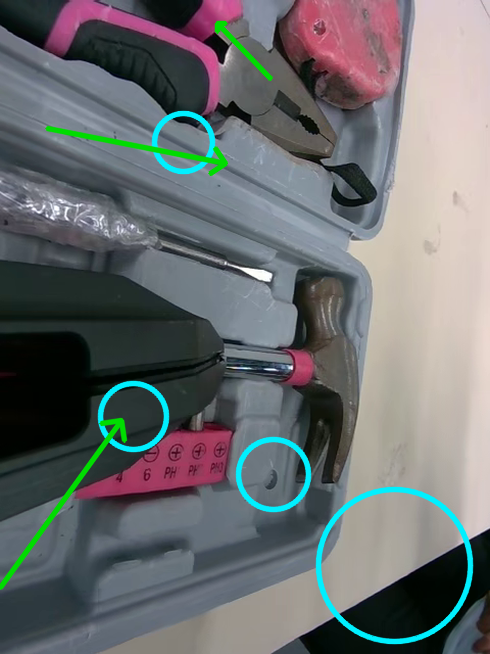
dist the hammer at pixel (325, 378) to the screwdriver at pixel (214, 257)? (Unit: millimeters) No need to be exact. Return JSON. {"value_mm": 60}
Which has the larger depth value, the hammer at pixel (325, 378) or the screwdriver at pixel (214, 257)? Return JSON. {"value": "hammer"}
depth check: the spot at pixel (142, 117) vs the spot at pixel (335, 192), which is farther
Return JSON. {"value": "spot at pixel (335, 192)"}
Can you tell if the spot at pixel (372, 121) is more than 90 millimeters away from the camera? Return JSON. {"value": true}
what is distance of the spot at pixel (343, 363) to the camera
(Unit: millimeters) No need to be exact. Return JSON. {"value_mm": 149}
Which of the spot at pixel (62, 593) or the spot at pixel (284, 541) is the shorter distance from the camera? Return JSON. {"value": "spot at pixel (62, 593)"}
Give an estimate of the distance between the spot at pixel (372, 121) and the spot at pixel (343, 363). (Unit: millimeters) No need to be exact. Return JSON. {"value_mm": 102}
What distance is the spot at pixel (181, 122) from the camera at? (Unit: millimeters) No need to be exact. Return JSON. {"value_mm": 107}
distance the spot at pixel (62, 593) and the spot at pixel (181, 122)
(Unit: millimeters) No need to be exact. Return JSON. {"value_mm": 122}
